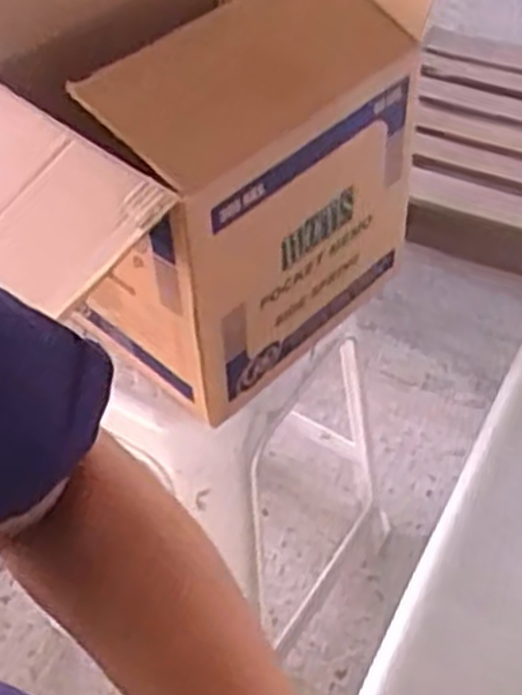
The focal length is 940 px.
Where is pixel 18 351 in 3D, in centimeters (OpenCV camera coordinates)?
(-8.4, 0.1, 32.8)

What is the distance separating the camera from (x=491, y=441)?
57.4 centimetres

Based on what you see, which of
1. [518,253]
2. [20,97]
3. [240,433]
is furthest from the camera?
[518,253]

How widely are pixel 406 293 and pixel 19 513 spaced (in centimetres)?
135.2

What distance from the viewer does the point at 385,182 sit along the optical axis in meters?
0.876

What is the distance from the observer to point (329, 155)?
779 mm

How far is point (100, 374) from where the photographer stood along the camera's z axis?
1.214 ft

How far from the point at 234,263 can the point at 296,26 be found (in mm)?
248

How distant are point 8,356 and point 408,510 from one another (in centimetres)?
117.5

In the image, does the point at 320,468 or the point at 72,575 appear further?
the point at 320,468

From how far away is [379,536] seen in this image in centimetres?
138.6

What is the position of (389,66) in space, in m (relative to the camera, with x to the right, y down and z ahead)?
(0.114, -0.250, 0.824)

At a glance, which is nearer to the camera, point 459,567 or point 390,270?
point 459,567

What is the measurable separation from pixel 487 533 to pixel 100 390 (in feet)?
0.883

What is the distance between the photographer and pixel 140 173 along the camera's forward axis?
709 millimetres

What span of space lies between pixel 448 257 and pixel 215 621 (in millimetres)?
1421

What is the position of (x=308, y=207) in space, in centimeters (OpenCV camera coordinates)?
(4.1, -12.1, 80.6)

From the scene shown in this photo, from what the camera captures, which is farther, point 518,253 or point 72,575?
point 518,253

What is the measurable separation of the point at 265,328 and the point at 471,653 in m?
0.402

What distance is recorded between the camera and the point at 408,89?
820mm

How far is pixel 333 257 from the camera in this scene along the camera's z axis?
878 mm

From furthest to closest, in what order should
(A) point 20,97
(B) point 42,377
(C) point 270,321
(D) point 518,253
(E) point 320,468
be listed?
(D) point 518,253, (E) point 320,468, (C) point 270,321, (A) point 20,97, (B) point 42,377

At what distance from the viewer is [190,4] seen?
893 mm
